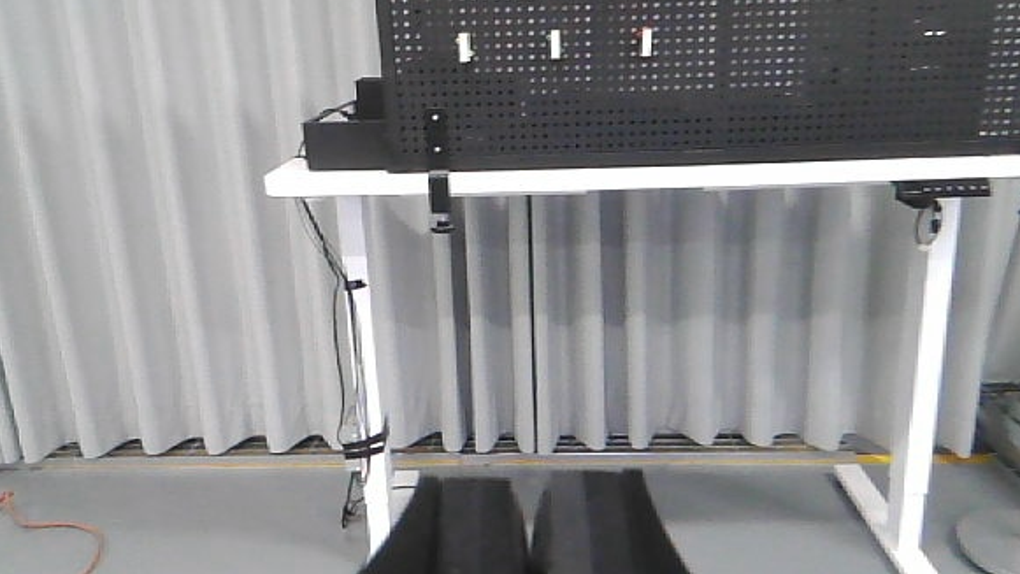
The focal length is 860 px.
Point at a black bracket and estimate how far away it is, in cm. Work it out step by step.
Position in the image: (436, 132)
Endpoints: (435, 109), (442, 232)
Apparent span = √((442 - 435)² + (232 - 109)²) = 123 px
Real span ≈ 17.5 cm
Depth = focal length · real span / apparent span = 860 · 17.5 / 123 = 122.4 cm
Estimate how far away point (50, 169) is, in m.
2.007
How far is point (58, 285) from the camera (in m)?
2.059
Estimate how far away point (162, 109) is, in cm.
196.3
